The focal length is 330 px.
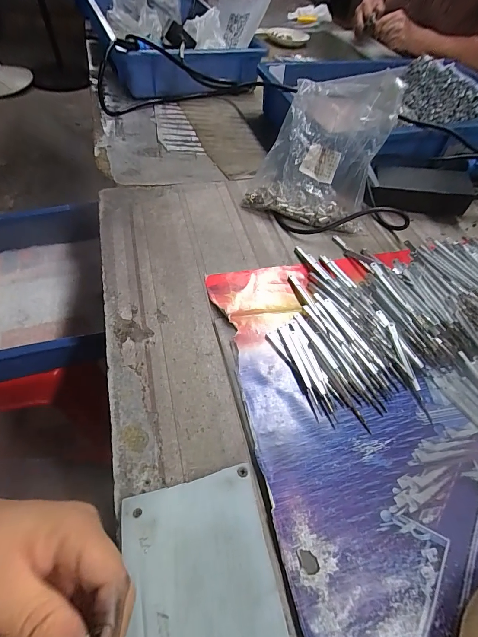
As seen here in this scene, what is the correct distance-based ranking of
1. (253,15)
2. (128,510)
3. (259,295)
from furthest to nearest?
(253,15) > (259,295) > (128,510)

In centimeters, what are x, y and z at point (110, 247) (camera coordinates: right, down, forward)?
(-14.9, -8.3, 38.5)

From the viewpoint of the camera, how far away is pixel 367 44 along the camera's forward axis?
84.8cm

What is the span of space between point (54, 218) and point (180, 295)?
35.0cm

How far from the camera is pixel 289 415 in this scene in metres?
0.286

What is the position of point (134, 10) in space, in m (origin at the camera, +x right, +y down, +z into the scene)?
(-0.225, -0.662, 0.713)

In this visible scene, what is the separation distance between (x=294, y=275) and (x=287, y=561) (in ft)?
0.897

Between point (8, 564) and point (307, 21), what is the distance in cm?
141.8

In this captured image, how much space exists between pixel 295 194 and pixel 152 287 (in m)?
0.230

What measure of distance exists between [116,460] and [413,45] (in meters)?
1.115

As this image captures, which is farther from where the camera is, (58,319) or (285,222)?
(58,319)

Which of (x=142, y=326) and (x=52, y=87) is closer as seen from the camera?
(x=142, y=326)

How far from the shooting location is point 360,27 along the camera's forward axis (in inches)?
34.63

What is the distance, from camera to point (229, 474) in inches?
9.77

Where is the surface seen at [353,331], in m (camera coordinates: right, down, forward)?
(0.114, 0.013, 0.331)

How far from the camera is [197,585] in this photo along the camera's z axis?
20.8 cm

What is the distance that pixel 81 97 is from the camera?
5.496ft

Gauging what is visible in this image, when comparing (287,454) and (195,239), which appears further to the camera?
(195,239)

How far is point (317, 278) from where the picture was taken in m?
0.381

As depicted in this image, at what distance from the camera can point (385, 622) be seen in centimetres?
21.0

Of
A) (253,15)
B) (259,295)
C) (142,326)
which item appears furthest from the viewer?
(253,15)

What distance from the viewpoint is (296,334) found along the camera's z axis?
32.9 centimetres

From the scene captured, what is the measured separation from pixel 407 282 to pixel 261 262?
16.2 cm
